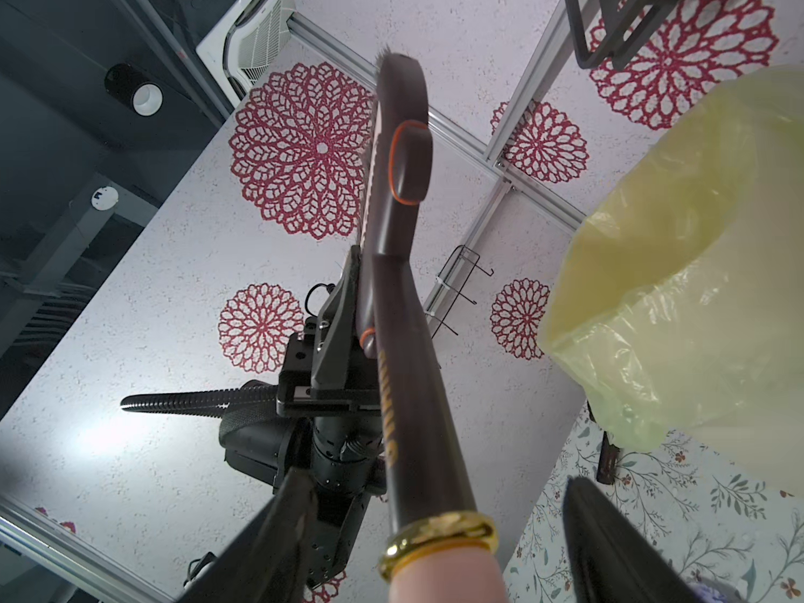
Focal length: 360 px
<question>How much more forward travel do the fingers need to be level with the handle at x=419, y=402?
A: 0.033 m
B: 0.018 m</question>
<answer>B</answer>
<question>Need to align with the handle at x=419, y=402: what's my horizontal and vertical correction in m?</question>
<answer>left: 0.005 m; up: 0.014 m</answer>
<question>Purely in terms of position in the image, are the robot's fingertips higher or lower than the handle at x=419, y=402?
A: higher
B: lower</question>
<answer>B</answer>
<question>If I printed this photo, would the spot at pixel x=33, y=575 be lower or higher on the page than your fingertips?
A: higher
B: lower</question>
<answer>B</answer>
